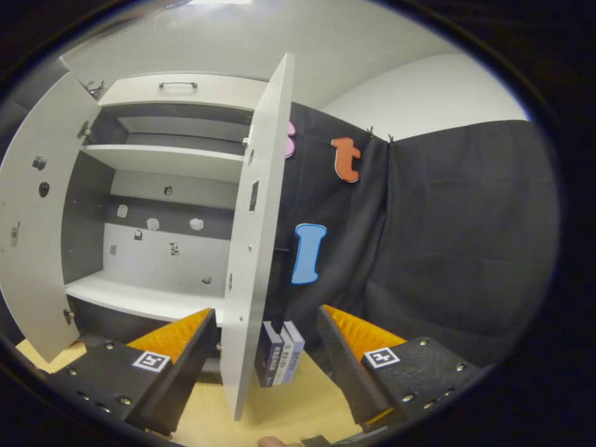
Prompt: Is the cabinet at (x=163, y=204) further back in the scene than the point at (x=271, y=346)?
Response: yep

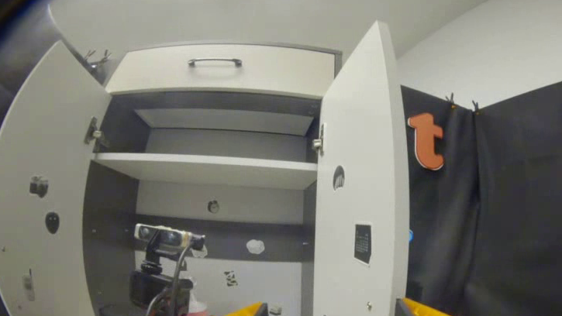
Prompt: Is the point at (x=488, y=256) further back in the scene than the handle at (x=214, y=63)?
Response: yep

